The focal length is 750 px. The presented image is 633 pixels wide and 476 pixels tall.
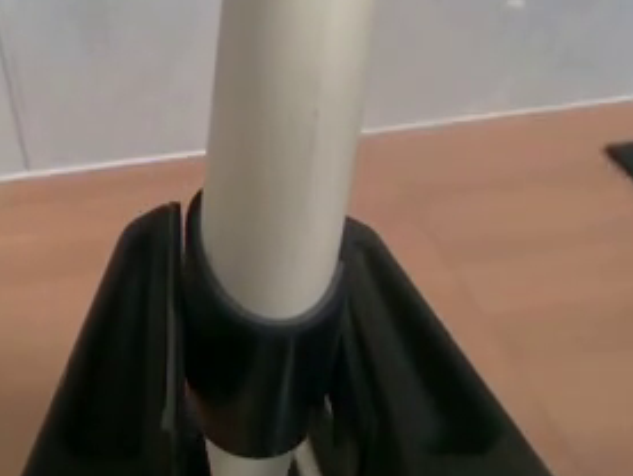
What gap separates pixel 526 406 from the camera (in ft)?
1.59

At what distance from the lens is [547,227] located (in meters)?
0.64

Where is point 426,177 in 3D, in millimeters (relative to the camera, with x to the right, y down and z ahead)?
(93, -53, 679)

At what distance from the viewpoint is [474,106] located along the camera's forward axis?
0.78 m

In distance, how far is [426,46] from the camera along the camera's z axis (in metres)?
0.71

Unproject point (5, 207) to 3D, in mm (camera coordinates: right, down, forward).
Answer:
(-256, -26, 576)

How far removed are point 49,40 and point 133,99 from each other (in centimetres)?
9.0

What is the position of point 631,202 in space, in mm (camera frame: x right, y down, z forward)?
(254, -28, 653)

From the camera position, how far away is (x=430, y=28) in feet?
2.29

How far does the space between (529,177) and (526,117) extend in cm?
11.2

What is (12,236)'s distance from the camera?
550 millimetres

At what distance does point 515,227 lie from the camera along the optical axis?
637mm

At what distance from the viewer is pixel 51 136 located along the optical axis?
0.64 metres

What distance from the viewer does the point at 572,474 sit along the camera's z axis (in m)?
0.45
